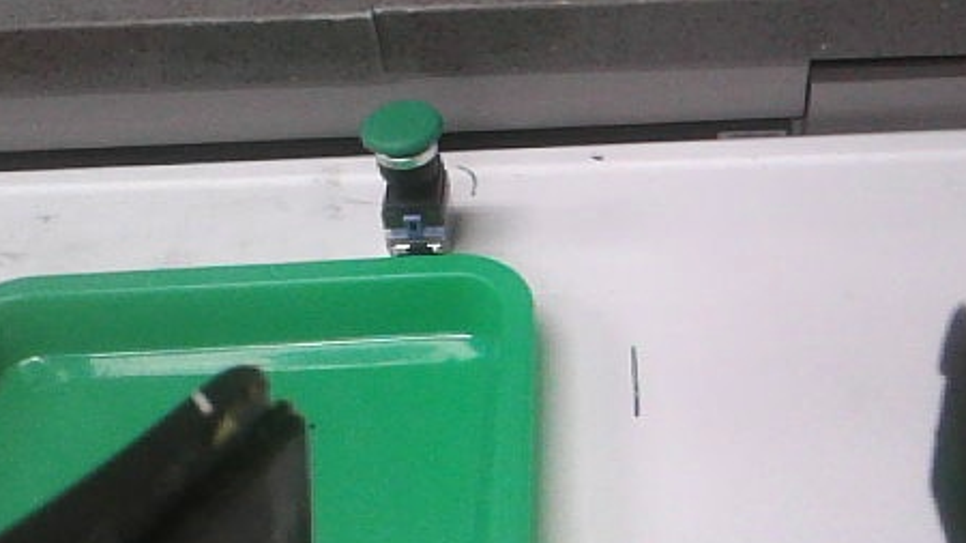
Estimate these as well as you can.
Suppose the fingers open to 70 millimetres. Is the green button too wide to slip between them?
No
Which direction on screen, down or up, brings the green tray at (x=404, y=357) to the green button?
up
